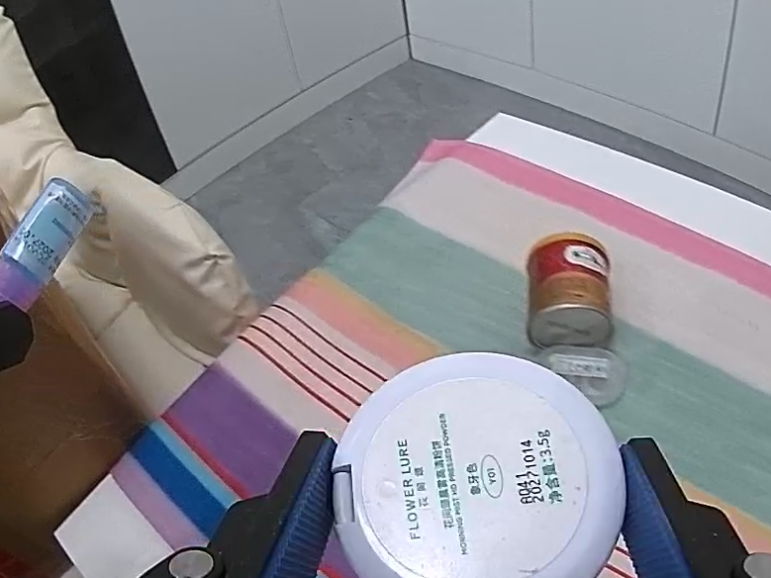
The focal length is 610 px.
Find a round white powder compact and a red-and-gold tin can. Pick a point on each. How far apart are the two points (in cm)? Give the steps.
Round white powder compact: pixel (476, 482), depth: about 10.5 cm
Red-and-gold tin can: pixel (569, 268), depth: about 37.6 cm
Difference in the image plane: about 7.7 cm
Depth difference = 37.6 - 10.5 = 27.1 cm
Total distance = sqrt(difference in the image plane^2 + depth difference^2) = sqrt(7.7^2 + 27.1^2) = 28.2 cm
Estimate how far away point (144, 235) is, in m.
0.43
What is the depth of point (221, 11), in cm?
114.3
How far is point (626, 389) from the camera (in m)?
0.38
